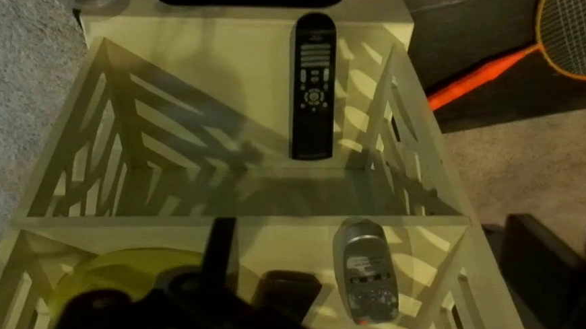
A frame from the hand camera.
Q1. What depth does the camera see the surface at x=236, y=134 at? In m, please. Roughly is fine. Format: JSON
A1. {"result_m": 0.75}

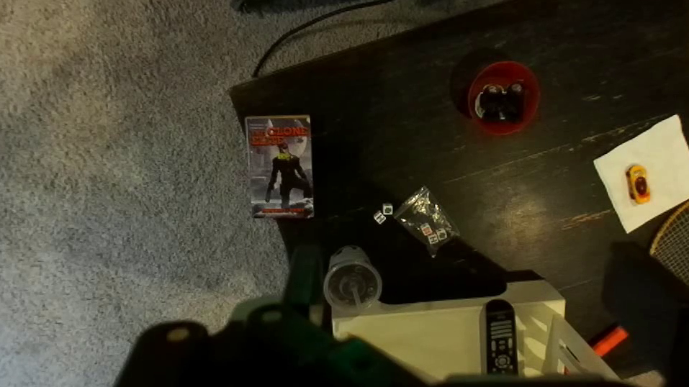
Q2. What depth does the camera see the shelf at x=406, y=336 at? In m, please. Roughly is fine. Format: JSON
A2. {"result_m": 0.92}

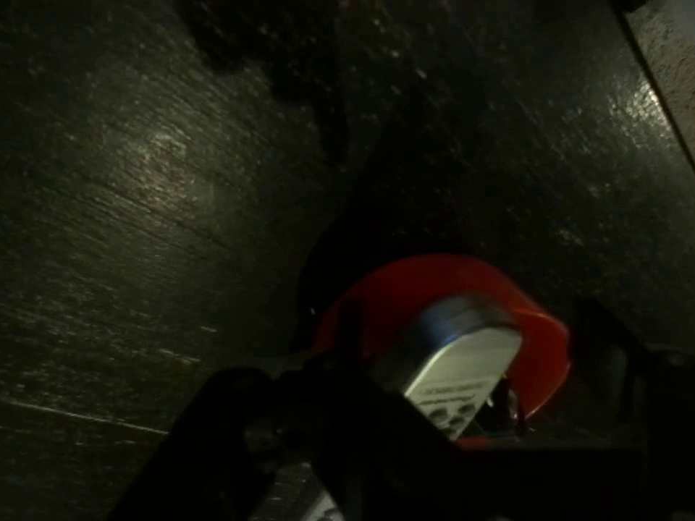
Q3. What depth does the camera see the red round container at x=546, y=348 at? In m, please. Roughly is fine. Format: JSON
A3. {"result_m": 0.22}

